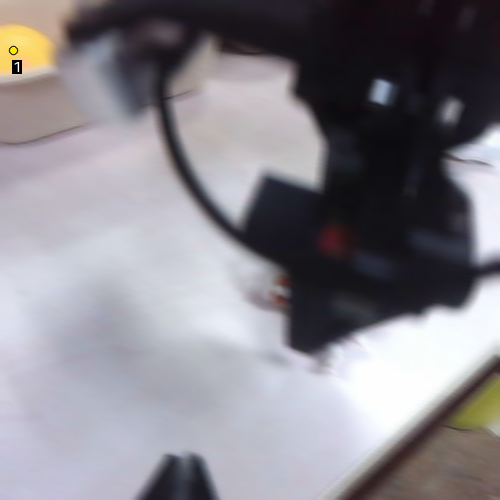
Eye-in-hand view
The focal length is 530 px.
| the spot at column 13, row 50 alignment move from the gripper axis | 11.9 cm to the left, 3.9 cm up. |
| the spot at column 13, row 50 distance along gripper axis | 25.3 cm. |
